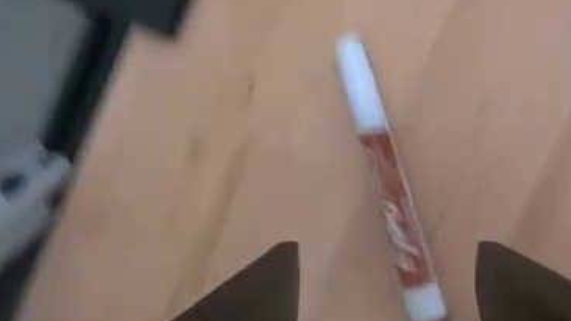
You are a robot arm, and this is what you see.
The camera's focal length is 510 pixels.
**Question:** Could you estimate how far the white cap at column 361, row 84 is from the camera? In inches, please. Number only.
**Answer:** 6.3

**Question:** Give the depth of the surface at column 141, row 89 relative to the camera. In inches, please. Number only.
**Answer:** 7.7

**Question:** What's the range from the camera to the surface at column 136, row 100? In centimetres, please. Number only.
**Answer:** 19.6

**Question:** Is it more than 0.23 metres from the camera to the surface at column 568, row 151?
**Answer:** no

